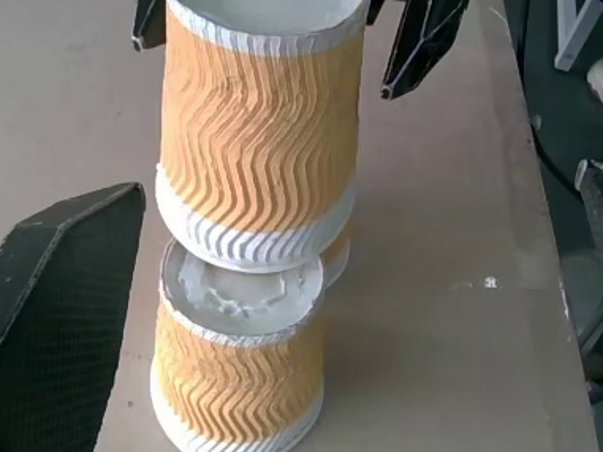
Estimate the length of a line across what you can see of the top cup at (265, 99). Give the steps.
Actual size ≈ 5.2 cm
Edges: (164, 91), (356, 108)
Apparent size = √((356 − 164)² + (108 − 91)²) = 193 px
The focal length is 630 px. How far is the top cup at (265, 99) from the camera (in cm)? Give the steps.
Distance = focal length × actual size / apparent size = 630 × 5.2 / 193 = 17.0 cm
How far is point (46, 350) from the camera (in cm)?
6.7
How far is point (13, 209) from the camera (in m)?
0.304
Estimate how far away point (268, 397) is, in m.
0.205
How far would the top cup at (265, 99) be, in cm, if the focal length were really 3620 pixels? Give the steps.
Distance = focal length × actual size / apparent size = 3620 × 5.2 / 193 = 97.5 cm
